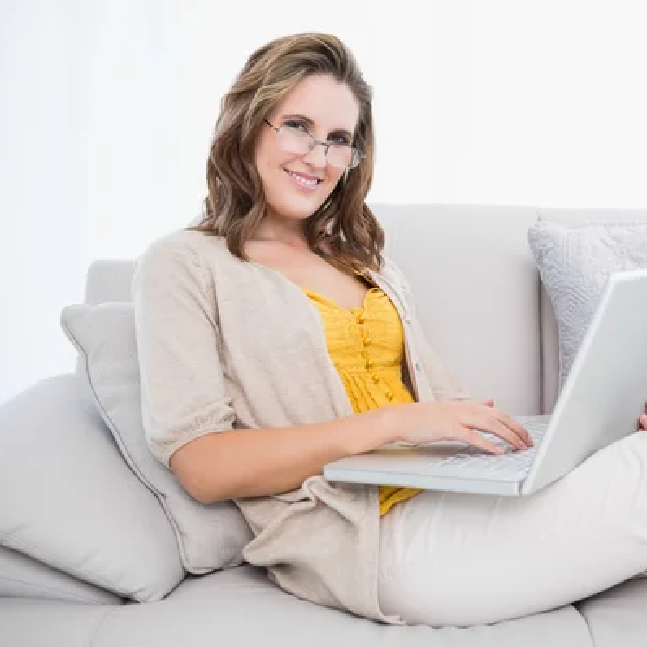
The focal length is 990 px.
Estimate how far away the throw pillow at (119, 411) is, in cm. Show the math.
Opposite edges: (87, 303), (225, 568)
Actual size ≈ 43.8 cm
Size in pixels = √((225 − 87)² + (568 − 303)²) = 299 px
Distance = focal length × actual size ÷ size in pixels = 990 × 43.8 ÷ 299 = 145.0 cm
